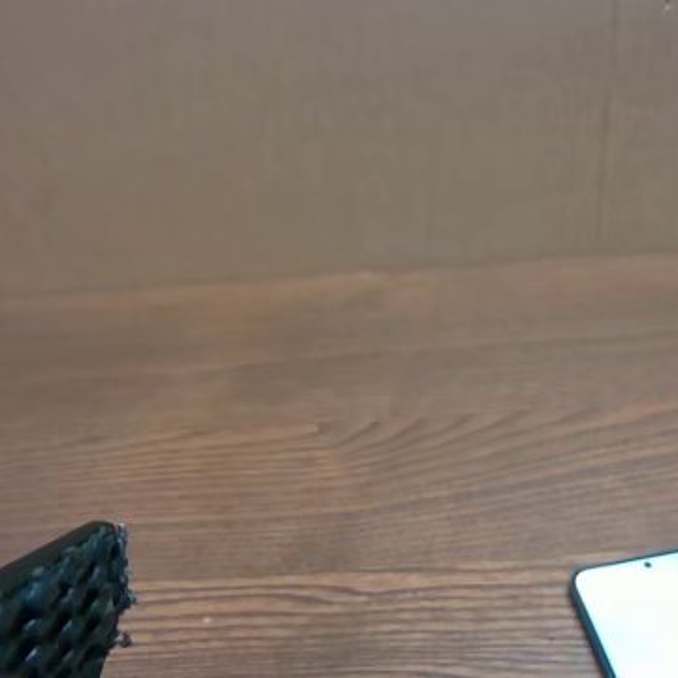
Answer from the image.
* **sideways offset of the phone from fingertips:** Right 10.5 centimetres.
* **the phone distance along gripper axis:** 11.9 centimetres.
